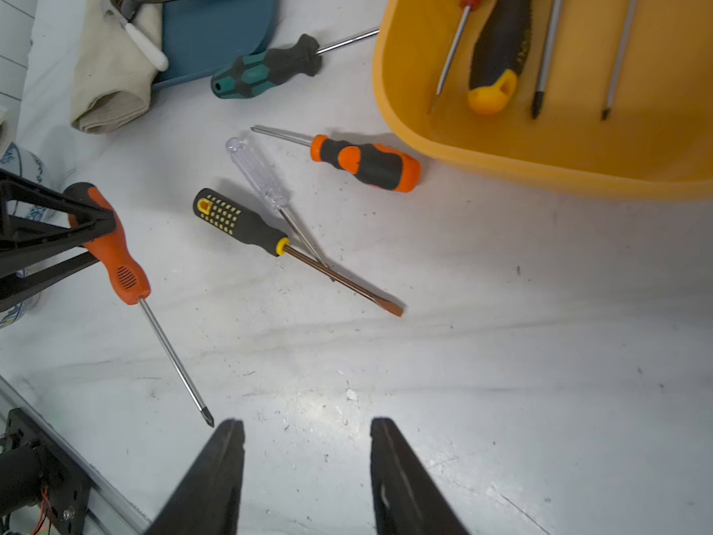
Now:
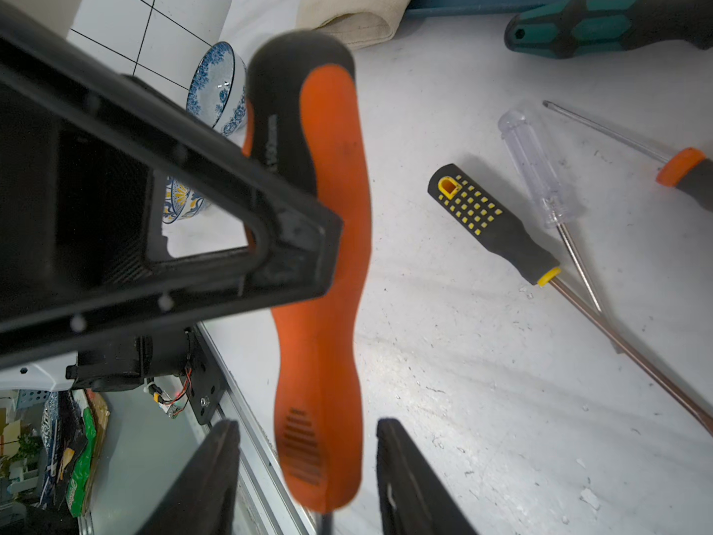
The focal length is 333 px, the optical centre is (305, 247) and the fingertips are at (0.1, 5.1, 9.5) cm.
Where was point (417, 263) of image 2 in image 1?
[213, 275]
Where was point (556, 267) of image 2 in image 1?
[283, 238]
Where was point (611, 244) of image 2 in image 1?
[311, 210]
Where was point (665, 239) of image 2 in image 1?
[332, 195]
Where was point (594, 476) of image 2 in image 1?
[349, 377]
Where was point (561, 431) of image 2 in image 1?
[325, 356]
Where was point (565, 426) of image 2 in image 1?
[326, 350]
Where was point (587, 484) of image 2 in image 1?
[348, 386]
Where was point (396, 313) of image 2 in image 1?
[209, 325]
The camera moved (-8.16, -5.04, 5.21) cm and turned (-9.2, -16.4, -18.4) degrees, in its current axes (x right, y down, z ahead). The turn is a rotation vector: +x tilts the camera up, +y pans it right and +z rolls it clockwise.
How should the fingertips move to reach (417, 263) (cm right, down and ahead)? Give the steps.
In image 1: (213, 275)
Lens distortion: small
Without the rotation = (213, 275) rotated by (9.2, 16.4, 18.4) degrees = (313, 207)
Disparity in x = 313 − 417 = -104 px
Pixels from centre = 313 − 305 = 8 px
Depth = (focal length × move right − pixels from centre × move ahead) ÷ disparity = (333 × (-8.16) − 8 × 5.21) ÷ (-104) = (-2717.28 − 41.68) ÷ (-104) = -2758.96 ÷ (-104) = 26.5 cm
Right of the camera = (x − centre x) × depth ÷ focal length = (417 − 305) × 26.5 ÷ 333 = 8.9 cm
Down from the camera = (y − centre y) × depth ÷ focal length = (263 − 247) × 26.5 ÷ 333 = 1.3 cm
From the fingertips = (right, down, depth) − fingertips = (8.9, 1.3, 26.5) − (0.1, 5.1, 9.5) = (8.8, -3.8, 17.0) cm
Would closing now pinch that exact spot? no
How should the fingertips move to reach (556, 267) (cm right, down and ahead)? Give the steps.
In image 1: (283, 238)
Lens distortion: small
Without the rotation = (283, 238) rotated by (9.2, 16.4, 18.4) degrees = (392, 192)
Disparity in x = 392 − 556 = -164 px
Pixels from centre = 392 − 305 = 87 px
Depth = (focal length × move right − pixels from centre × move ahead) ÷ disparity = (333 × (-8.16) − 87 × 5.21) ÷ (-164) = (-2717.28 − 453.27) ÷ (-164) = -3170.55 ÷ (-164) = 19.3 cm
Right of the camera = (x − centre x) × depth ÷ focal length = (556 − 305) × 19.3 ÷ 333 = 14.5 cm
Down from the camera = (y − centre y) × depth ÷ focal length = (267 − 247) × 19.3 ÷ 333 = 1.2 cm
From the fingertips = (right, down, depth) − fingertips = (14.5, 1.2, 19.3) − (0.1, 5.1, 9.5) = (14.4, -3.9, 9.8) cm
Would closing now pinch that exact spot? no
